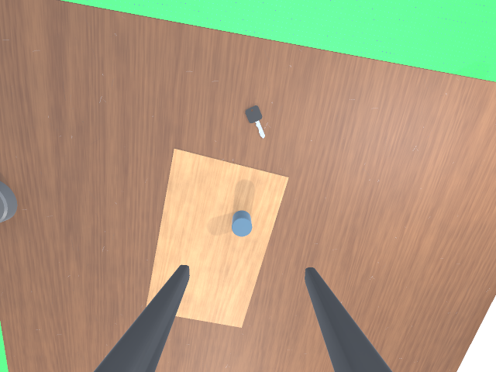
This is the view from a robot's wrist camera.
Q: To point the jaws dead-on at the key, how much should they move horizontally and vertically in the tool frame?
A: Slide 11 millimetres right and 99 millimetres up.
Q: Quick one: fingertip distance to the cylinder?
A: My estimate: 284 millimetres.
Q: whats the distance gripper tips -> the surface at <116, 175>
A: 393 millimetres away.
